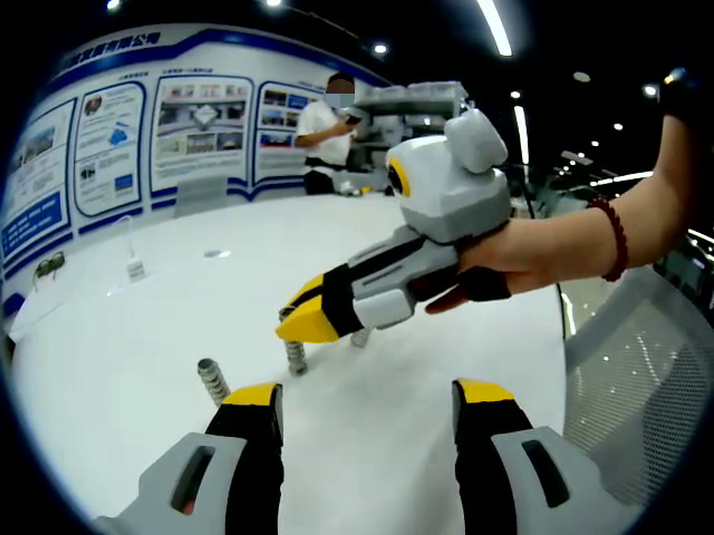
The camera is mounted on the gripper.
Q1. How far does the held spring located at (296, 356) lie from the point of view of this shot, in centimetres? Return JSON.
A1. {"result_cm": 18.3}

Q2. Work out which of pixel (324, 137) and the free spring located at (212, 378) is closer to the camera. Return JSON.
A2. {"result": "free spring located at (212, 378)"}

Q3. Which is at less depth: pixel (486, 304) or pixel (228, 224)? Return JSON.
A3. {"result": "pixel (486, 304)"}

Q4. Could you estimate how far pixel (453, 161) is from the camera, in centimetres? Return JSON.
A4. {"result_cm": 11.7}

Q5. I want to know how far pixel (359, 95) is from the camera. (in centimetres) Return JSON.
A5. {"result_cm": 254.5}

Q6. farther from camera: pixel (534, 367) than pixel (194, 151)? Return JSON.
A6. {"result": false}

